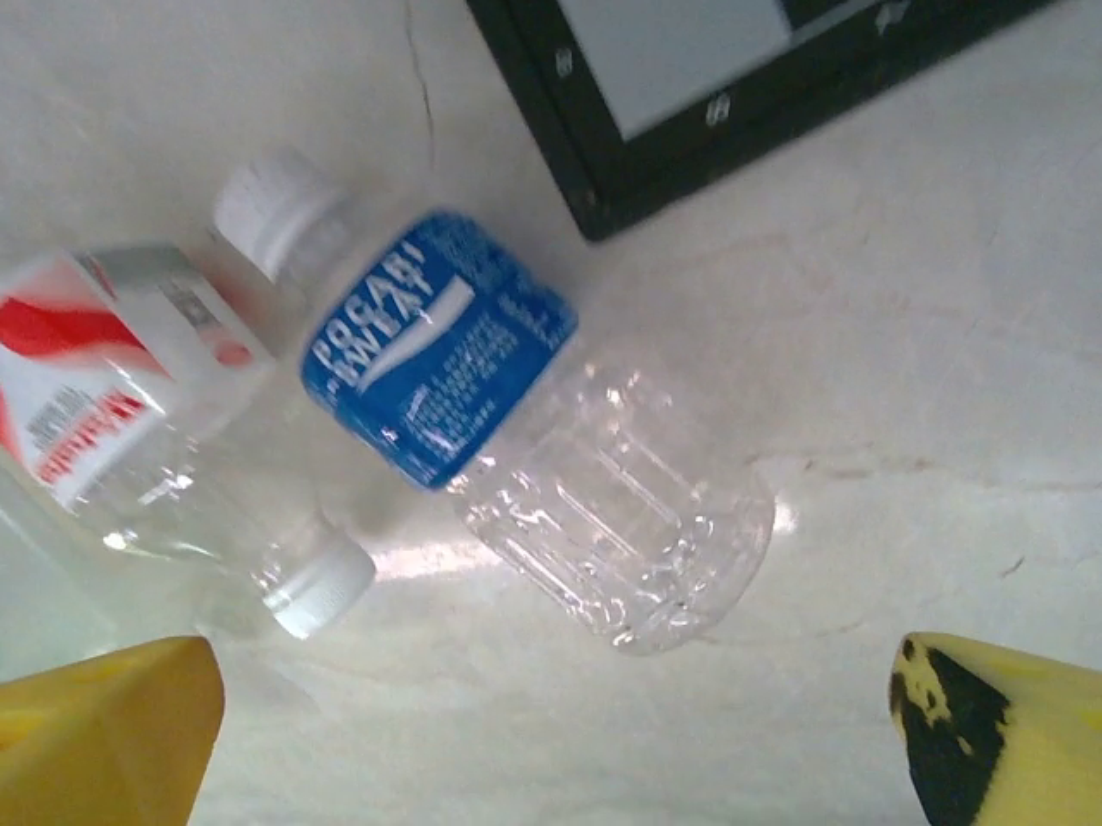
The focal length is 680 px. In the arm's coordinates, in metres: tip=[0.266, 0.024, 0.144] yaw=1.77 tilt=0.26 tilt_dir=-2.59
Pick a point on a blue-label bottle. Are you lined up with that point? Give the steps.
Blue-label bottle: pixel (501, 413)
Going straight down, the gripper lands at: (588, 437)
Gap right in the image ≈ -0.018 m
Gap up in the image ≈ 0.020 m
Image right, in the arm's axes = (cos(yaw), sin(yaw)) = (cos(1.77), sin(1.77)) = (-0.198, 0.980)
Image up, in the arm's axes = (-sin(yaw), cos(yaw)) = (-0.980, -0.198)
Move = gap right × image right + gap up × image up = -0.018 × (-0.198, 0.980) + 0.020 × (-0.980, -0.198) = (-0.016, -0.022) m
Goal = tip + move = (0.266, 0.024) + (-0.016, -0.022) = (0.250, 0.002) m
Length of the move = √((-0.016)² + (-0.022)²) = 0.027 m
Lined up (within 0.02 m)? 0.027 ≥ 0.02, so no
